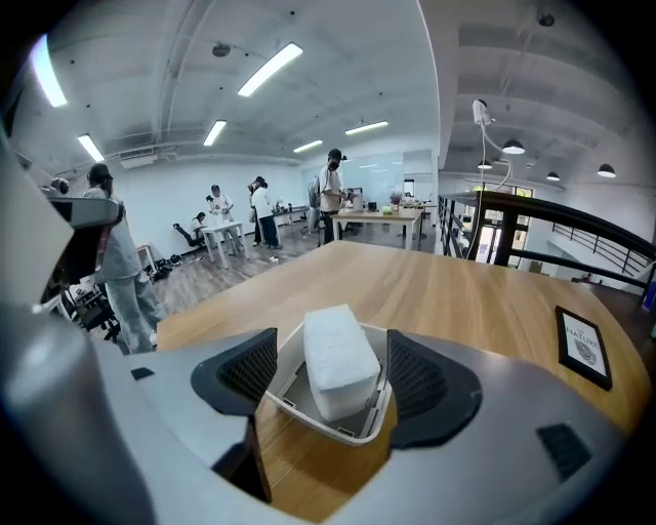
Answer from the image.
[request] Where in the image can you see a tissue pack?
[reply] (335, 355)
[request] closest to cam between pixel (380, 163) and the holder seen at (289, 386)?
[reply] the holder seen at (289, 386)
